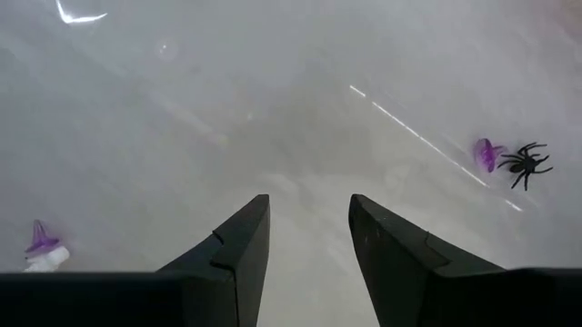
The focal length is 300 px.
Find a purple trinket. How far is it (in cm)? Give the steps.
Position in the image: (487, 153)
Edges: (472, 148), (497, 160)
Size in pixels = √((497 − 472)² + (160 − 148)²) = 28 px
Real size ≈ 1.9 cm
Distance = focal length × real size / size in pixels = 300 × 1.9 / 28 = 20.4 cm
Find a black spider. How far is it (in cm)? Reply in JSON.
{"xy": [526, 163], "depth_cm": 20.7}
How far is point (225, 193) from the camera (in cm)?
21.4
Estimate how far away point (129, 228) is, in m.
0.22
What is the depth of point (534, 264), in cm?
21.9
